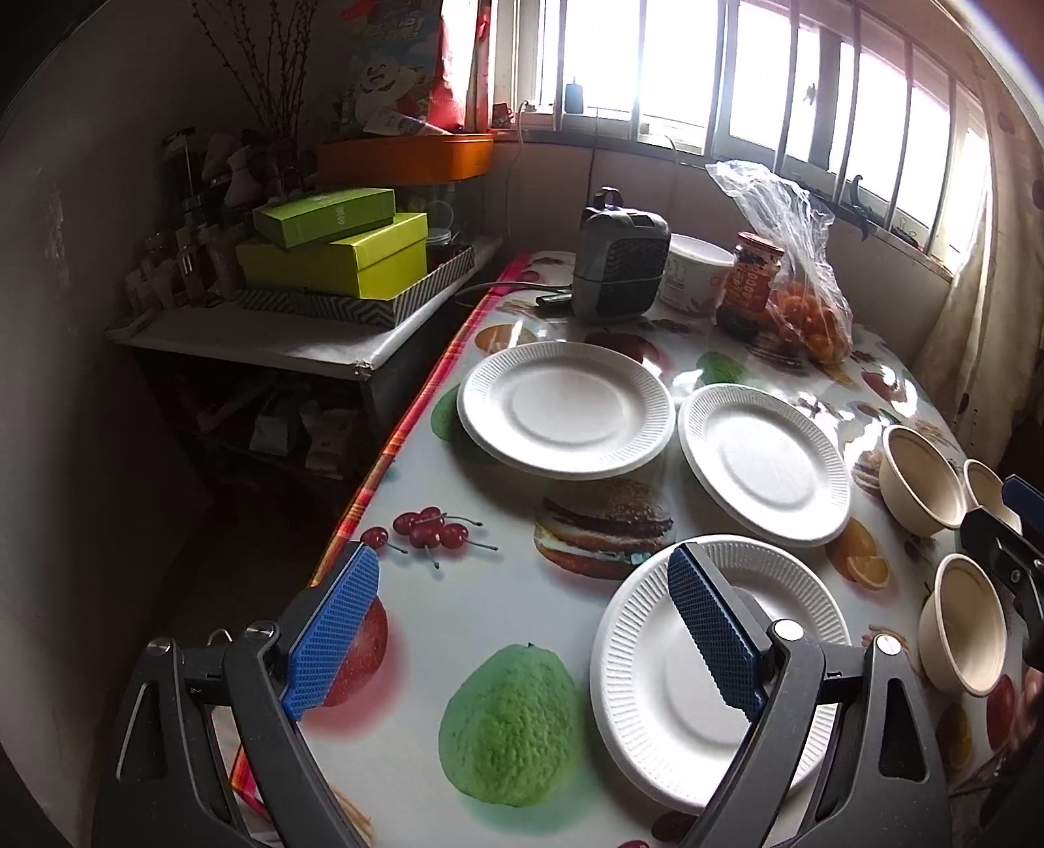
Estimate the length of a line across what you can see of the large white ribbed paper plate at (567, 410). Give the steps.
Real size ≈ 17.2 cm
Edge pixels: (457, 402), (674, 418)
Apparent size = √((674 − 457)² + (418 − 402)²) = 218 px
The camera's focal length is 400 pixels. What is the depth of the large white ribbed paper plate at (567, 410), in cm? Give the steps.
Depth = focal length × real size / apparent size = 400 × 17.2 / 218 = 31.6 cm
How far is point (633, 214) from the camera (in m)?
0.367
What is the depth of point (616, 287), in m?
0.407
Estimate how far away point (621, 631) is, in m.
0.193
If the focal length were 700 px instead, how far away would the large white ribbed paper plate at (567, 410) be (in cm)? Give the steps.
Depth = focal length × real size / apparent size = 700 × 17.2 / 218 = 55.2 cm
